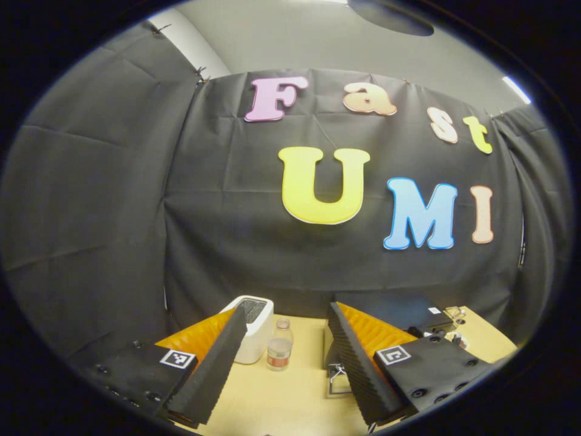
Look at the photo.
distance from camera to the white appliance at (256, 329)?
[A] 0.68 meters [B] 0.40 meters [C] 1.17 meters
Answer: B
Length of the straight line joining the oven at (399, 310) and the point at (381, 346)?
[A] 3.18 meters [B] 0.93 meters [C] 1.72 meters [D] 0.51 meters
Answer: D
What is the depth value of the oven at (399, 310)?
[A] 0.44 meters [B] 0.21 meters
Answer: A
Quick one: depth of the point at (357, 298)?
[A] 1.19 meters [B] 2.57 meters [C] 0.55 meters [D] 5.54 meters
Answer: C
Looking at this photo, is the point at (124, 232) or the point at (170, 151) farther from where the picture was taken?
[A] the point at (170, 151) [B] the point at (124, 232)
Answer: A
